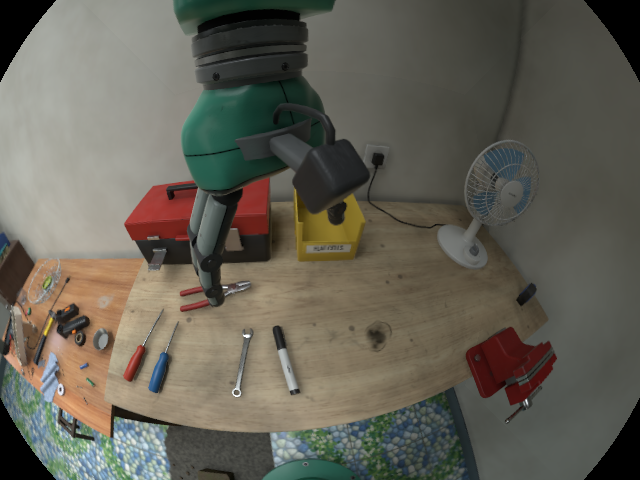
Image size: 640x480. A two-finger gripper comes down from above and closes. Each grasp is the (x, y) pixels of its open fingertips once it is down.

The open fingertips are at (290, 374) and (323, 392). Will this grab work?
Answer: No

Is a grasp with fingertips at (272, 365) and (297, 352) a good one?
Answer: Yes

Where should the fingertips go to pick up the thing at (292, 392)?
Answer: [[274, 362], [295, 358]]

